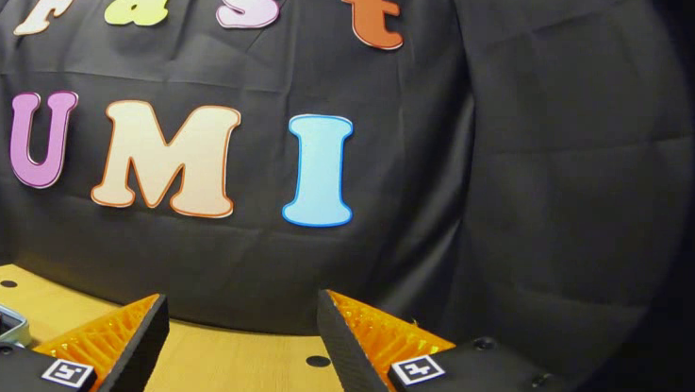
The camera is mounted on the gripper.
Given pixel (383, 336) and pixel (64, 25), return the one farther from the camera.
Options: pixel (383, 336) | pixel (64, 25)
pixel (64, 25)
Pixel (496, 159) — depth?
Options: 192.9 centimeters | 81.9 centimeters | 125.7 centimeters
81.9 centimeters
How far off is pixel (393, 163) from whoever took this picture?
Options: 80.9 centimeters | 40.1 centimeters
80.9 centimeters
At what distance from the camera does pixel (429, 326) appear?
Options: 90.4 centimeters | 16.2 centimeters | 28.7 centimeters | 51.0 centimeters
90.4 centimeters
Pixel (271, 59) is less than 50 centimeters from camera, true?
Options: No | Yes
No
